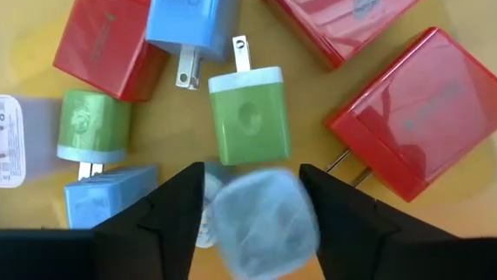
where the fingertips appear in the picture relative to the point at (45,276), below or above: above
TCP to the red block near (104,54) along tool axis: 39 mm
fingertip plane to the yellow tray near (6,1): 91 mm
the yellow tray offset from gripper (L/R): 145 mm to the left
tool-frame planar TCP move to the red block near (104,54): 66 mm to the left; 42 mm up
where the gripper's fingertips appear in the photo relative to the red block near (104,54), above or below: below
